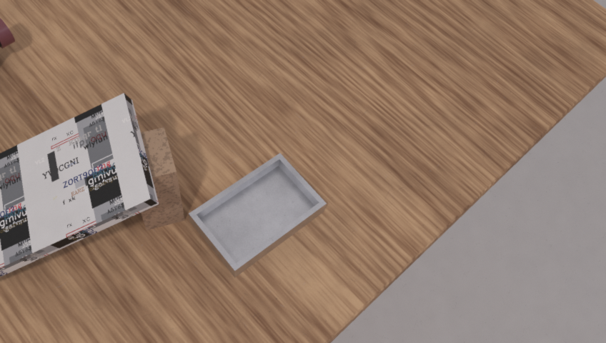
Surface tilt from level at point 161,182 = 90°
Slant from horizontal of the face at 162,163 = 0°
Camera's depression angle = 60°
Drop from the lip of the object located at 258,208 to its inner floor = 1.3 centimetres
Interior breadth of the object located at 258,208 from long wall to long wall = 5.8 centimetres
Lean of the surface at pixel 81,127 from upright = 67°
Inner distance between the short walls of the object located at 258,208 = 9.5 centimetres
